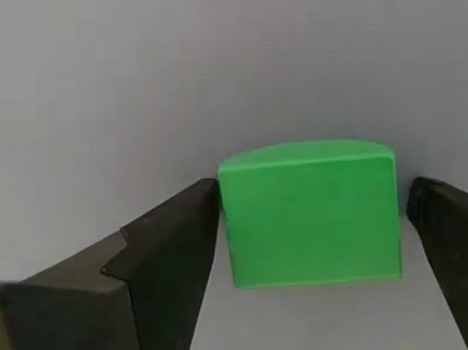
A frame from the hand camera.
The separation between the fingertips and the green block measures 1 in.
